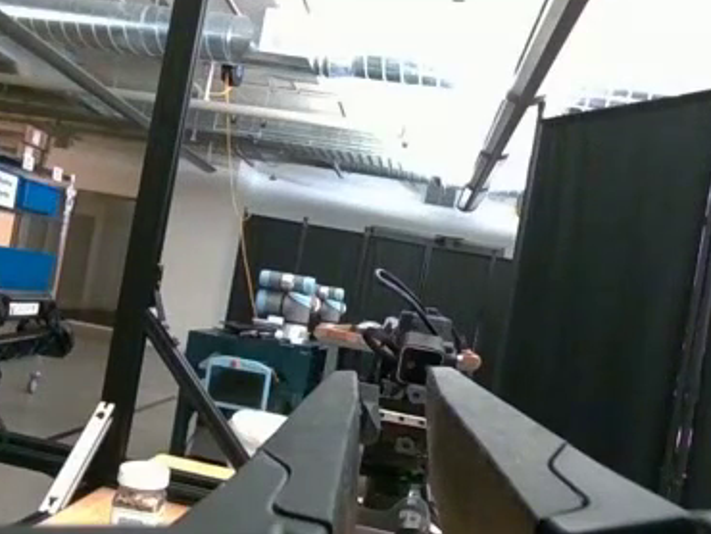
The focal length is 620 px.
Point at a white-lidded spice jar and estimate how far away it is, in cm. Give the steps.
Pixel: (139, 500)
Opposite edges: (115, 489), (164, 498)
Apparent span = sqrt((164 - 115)^2 + (498 - 489)^2) = 50 px
True span ≈ 4.4 cm
Distance = focal length * true span / apparent span = 620 * 4.4 / 50 = 54.6 cm
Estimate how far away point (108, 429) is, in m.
0.781
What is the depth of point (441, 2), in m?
3.713
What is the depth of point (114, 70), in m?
4.425
